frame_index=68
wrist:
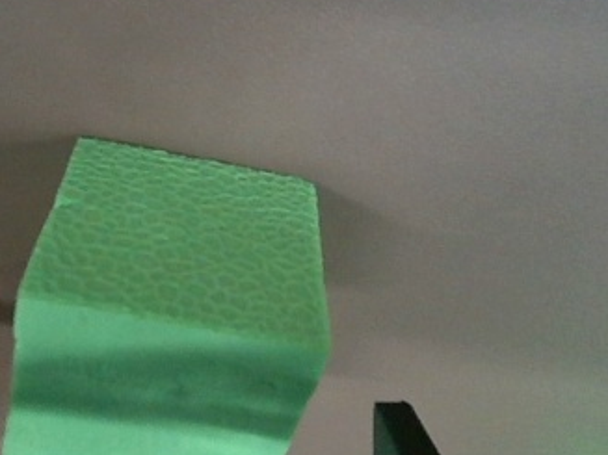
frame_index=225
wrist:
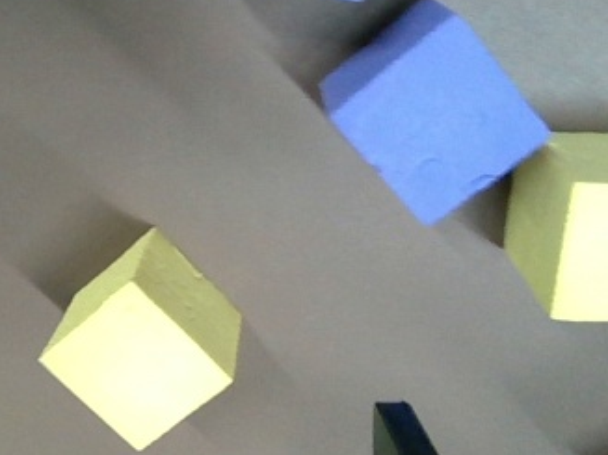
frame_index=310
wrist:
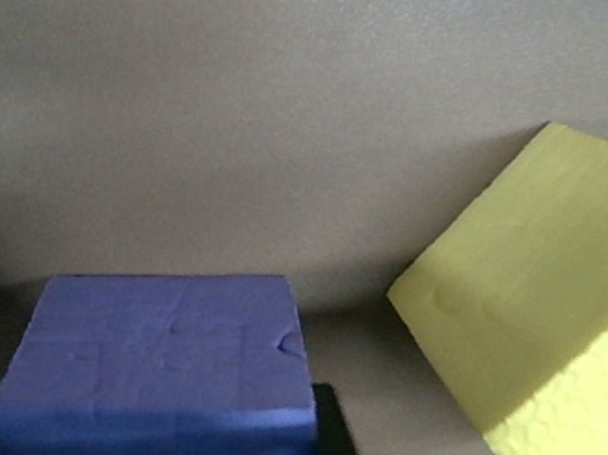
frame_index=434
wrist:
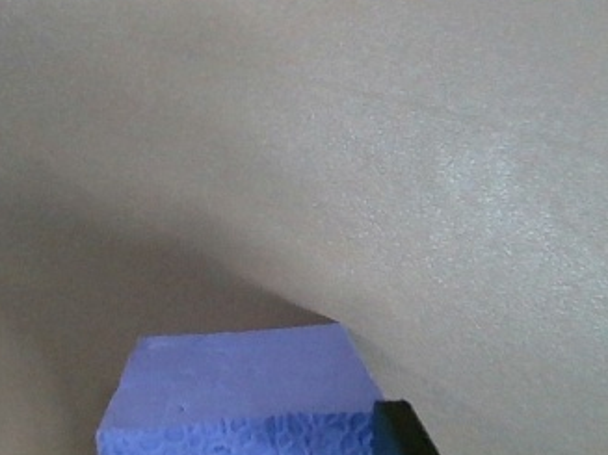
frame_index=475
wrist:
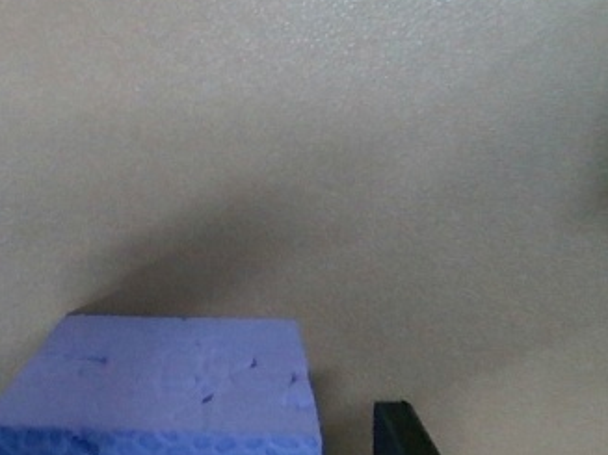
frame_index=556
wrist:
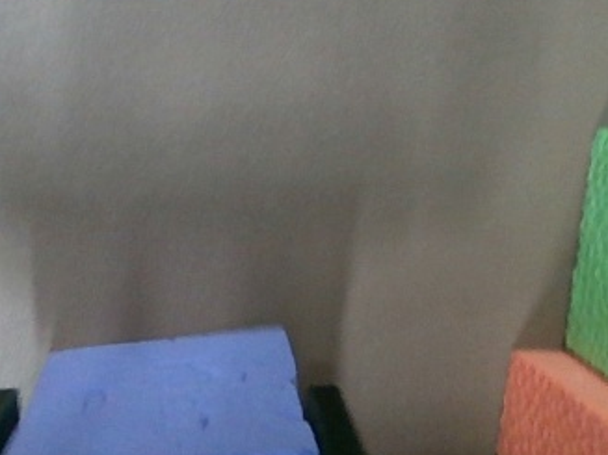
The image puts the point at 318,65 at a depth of 17.4 cm.
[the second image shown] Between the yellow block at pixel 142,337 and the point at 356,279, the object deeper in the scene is the point at 356,279.
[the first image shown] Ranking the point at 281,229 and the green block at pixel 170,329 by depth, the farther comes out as the point at 281,229.
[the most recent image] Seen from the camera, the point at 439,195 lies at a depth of 19.0 cm.
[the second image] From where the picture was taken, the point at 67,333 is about 30.6 cm away.
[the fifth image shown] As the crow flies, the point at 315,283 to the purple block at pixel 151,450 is 7.1 cm.
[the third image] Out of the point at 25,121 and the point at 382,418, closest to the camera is the point at 25,121.
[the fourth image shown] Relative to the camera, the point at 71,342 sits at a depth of 20.5 cm.
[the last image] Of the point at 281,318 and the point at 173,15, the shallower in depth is the point at 173,15.
